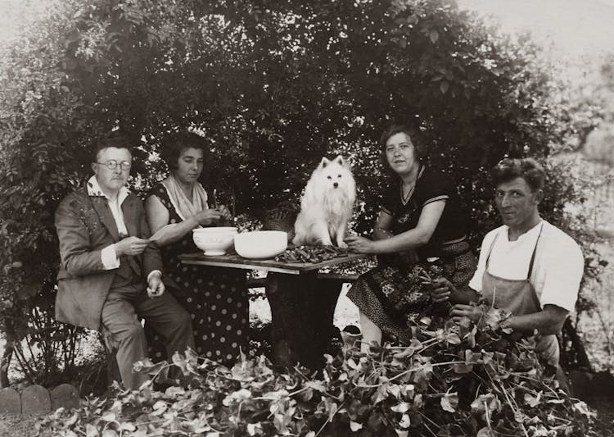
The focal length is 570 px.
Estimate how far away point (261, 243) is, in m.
3.641
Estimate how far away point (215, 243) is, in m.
3.832
